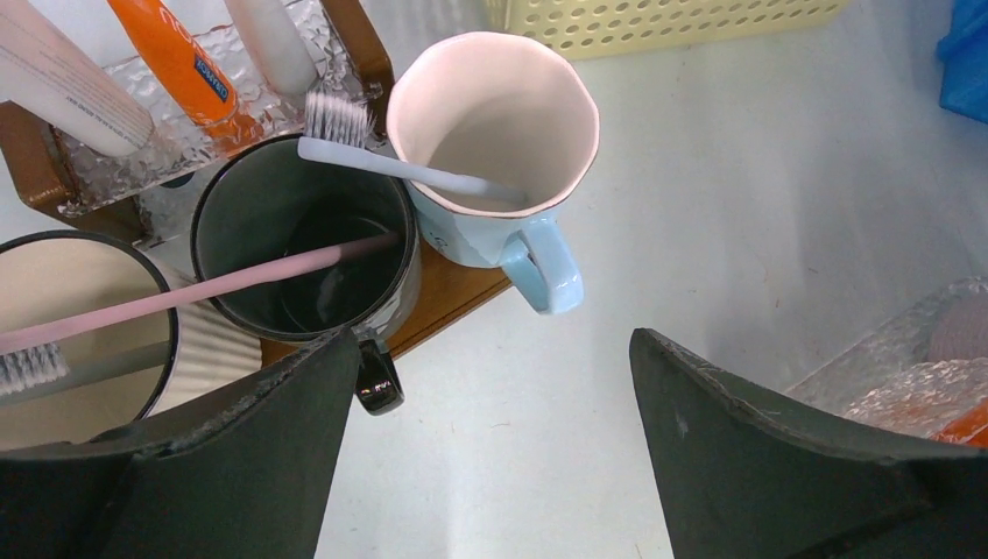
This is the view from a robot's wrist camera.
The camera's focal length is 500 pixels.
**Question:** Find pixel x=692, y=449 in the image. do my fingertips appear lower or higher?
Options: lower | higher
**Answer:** higher

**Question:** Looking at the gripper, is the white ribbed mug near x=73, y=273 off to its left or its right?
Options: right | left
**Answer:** left

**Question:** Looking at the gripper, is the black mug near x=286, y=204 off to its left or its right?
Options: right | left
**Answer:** left

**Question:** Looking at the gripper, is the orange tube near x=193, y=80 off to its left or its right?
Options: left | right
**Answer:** left

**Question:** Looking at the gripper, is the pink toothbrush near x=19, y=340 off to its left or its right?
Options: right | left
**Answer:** left

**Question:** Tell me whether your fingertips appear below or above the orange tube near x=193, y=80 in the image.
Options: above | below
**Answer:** below

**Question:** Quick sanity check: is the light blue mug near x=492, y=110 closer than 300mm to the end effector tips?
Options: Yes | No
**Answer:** Yes

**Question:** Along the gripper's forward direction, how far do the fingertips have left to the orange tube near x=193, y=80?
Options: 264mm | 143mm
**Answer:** 143mm

